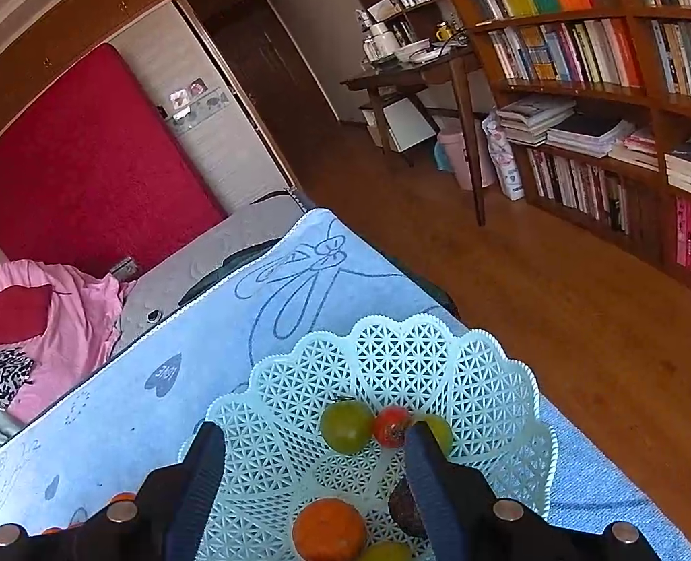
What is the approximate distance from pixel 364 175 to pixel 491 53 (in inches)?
67.36

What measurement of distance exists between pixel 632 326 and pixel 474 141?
98.0 centimetres

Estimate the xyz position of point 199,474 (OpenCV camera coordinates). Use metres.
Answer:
(-0.036, 0.048, 0.090)

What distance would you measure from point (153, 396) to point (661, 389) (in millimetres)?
1105

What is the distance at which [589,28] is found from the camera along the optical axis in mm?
933

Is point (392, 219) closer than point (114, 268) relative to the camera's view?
Yes

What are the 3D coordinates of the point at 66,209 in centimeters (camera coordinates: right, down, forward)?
(-213.4, -61.4, 265.8)

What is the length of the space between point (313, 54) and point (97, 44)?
2648 mm

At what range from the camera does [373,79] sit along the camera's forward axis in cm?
201.3

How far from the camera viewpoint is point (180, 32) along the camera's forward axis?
8.965ft

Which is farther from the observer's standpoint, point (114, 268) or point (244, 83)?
point (244, 83)

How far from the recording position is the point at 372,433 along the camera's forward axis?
9.65 inches

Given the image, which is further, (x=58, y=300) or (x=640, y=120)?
(x=58, y=300)

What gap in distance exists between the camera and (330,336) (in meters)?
0.285

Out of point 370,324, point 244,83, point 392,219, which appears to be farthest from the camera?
point 244,83

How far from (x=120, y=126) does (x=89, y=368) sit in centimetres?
199.2

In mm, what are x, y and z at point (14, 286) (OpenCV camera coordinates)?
(-1679, -22, 1625)

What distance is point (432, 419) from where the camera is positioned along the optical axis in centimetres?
22.2

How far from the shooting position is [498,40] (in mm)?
1371

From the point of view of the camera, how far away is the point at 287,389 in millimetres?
281

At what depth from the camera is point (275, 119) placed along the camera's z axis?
16.772ft

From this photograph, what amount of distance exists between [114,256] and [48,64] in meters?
1.821

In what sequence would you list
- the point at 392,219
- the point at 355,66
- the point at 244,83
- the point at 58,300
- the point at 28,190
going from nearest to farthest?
the point at 58,300 → the point at 392,219 → the point at 28,190 → the point at 355,66 → the point at 244,83
